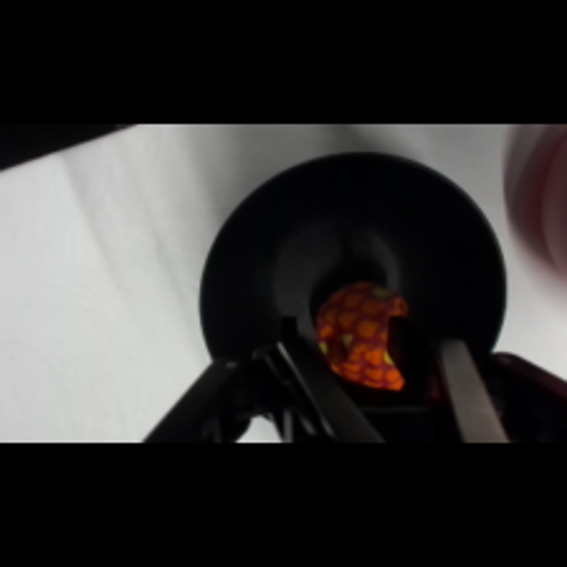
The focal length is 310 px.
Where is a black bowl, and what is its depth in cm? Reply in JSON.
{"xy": [320, 226], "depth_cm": 22.3}
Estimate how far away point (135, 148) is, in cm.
21.5
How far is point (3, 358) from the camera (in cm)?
25.6
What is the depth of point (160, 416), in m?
0.266
